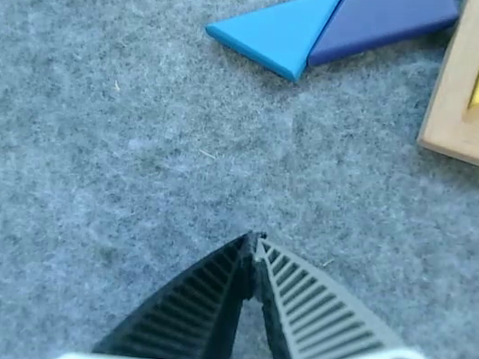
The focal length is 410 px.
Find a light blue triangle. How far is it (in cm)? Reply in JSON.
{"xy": [278, 32], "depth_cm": 12.7}
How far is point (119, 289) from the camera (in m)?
0.138
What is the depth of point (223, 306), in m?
0.099
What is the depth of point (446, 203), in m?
0.126
